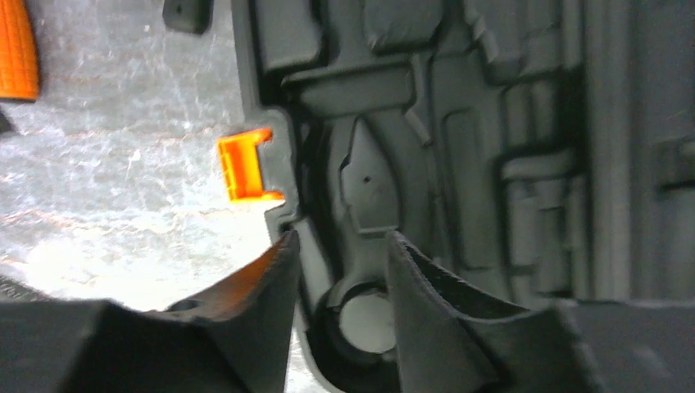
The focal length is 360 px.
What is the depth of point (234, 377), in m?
0.065
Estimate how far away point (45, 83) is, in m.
0.216
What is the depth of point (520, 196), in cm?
14.9
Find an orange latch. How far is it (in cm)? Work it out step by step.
Pixel: (238, 145)
Edges: (243, 132), (255, 201)
Size in pixels = sqrt((255 - 243)^2 + (201 - 132)^2) = 70 px
Actual size: about 3.5 cm
Distance = focal length * actual size / size in pixels = 360 * 3.5 / 70 = 18.0 cm
